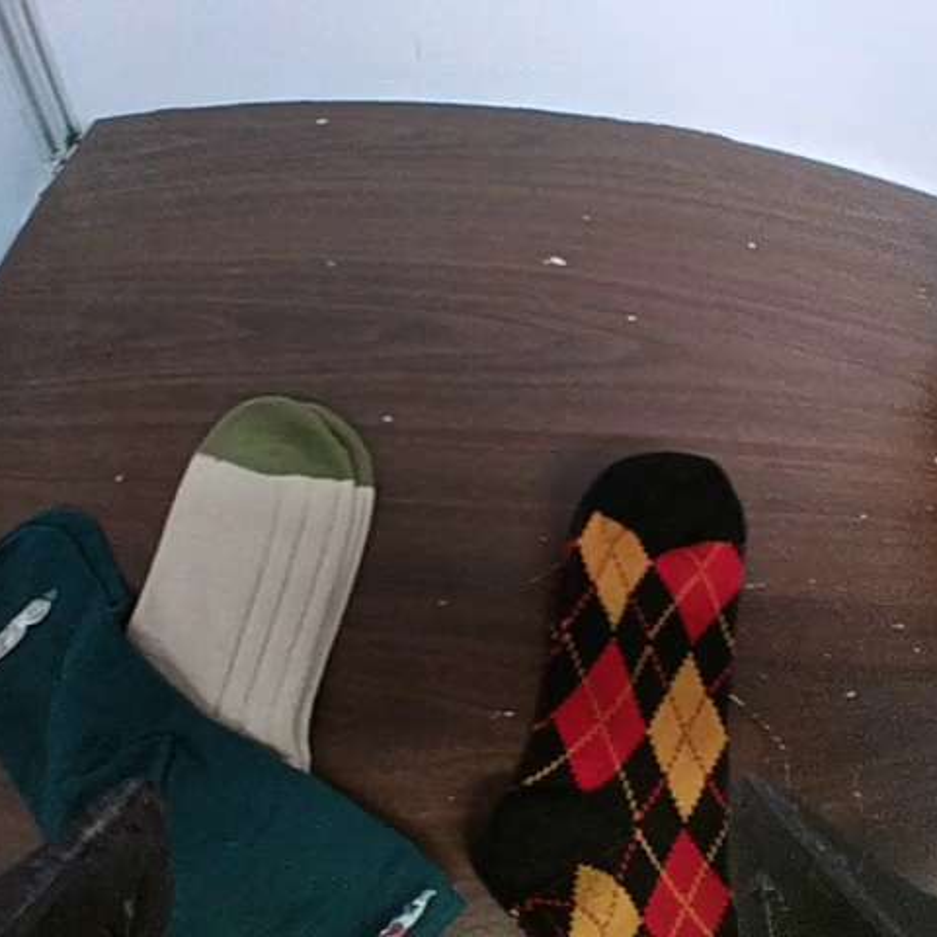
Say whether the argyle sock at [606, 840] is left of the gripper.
nope

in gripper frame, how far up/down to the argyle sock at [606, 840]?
down by 11.7cm

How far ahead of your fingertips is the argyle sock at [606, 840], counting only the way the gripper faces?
~7.4cm

